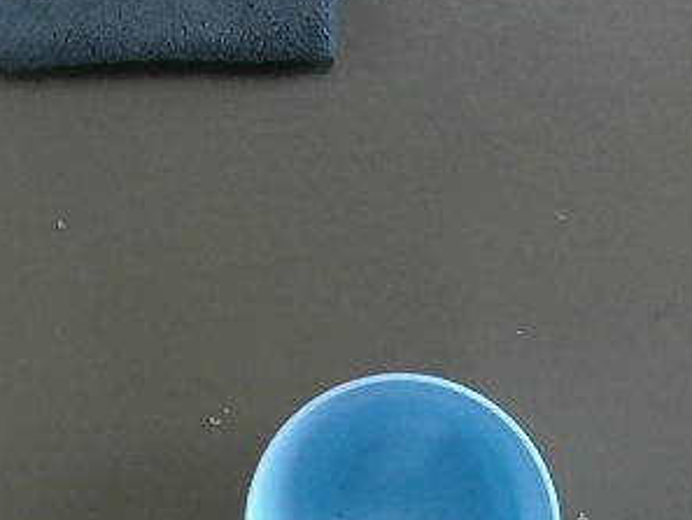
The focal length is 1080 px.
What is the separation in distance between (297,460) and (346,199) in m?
0.100

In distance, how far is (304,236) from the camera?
0.356 metres

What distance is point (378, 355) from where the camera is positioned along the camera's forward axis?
1.142 ft

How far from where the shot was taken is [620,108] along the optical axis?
0.352 m

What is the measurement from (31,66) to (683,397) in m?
0.239

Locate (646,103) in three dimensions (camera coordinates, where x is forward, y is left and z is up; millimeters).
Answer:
(351, -96, 50)

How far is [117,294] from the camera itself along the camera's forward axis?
358 mm

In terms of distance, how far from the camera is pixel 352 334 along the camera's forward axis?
35.0 cm

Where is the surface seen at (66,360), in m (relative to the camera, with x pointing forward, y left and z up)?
(0.357, 0.093, -0.033)

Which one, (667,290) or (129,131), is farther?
(129,131)

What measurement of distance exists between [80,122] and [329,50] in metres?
0.088

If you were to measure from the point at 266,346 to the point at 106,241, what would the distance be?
65 millimetres

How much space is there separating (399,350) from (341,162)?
6.5cm

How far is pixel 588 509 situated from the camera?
1.098ft

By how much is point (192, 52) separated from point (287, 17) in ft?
0.109

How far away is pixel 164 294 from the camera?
0.357 metres

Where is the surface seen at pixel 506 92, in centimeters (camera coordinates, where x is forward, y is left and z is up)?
(35.6, -5.2, 5.4)

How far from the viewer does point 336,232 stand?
355 millimetres

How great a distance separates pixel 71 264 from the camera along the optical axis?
1.186ft
